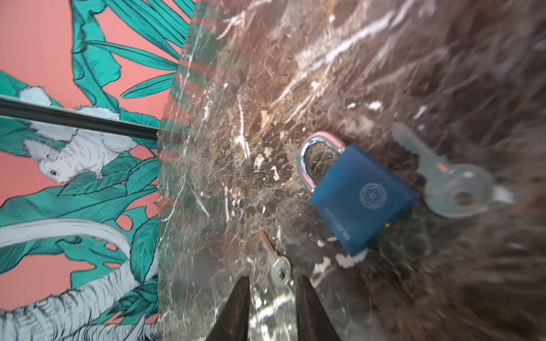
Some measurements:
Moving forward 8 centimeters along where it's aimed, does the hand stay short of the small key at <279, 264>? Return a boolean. false
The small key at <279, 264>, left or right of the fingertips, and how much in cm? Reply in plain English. Approximately 0.7 centimeters to the right.
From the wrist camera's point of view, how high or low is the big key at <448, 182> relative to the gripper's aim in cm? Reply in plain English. 5.4 centimeters up in the tool frame.
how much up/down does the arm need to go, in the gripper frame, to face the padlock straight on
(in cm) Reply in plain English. Around 4.3 centimeters up, I think.
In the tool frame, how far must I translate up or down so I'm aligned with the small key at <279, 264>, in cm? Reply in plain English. Move 3.0 centimeters down.
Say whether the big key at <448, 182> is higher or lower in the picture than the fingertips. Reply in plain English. The big key at <448, 182> is higher in the picture.
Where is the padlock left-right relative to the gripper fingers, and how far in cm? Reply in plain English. Probably 4.1 centimeters to the right.
